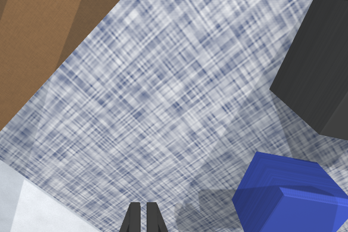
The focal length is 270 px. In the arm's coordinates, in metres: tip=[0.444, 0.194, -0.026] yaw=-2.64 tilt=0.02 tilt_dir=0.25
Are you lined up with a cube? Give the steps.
Cube: at (290, 204)
Where the gripper would land: (144, 139)
Error right in the image ≈ 0.082 m
Error up in the image ≈ -0.017 m
Image right, in the arm's axes = (cos(yaw), sin(yaw)) = (cos(-2.64), sin(-2.64)) = (-0.877, -0.481)
Image up, in the arm's axes = (-sin(yaw), cos(yaw)) = (0.481, -0.877)
Move = error right × image right + error up × image up = 0.082 × (-0.877, -0.481) + (-0.017) × (0.481, -0.877) = (-0.080, -0.025) m
Goal = tip + move = (0.444, 0.194) + (-0.080, -0.025) = (0.364, 0.169) m
Distance to move = √((-0.080)² + (-0.025)²) = 0.084 m
Lined up (within 0.02 m)? 0.084 ≥ 0.02, so no
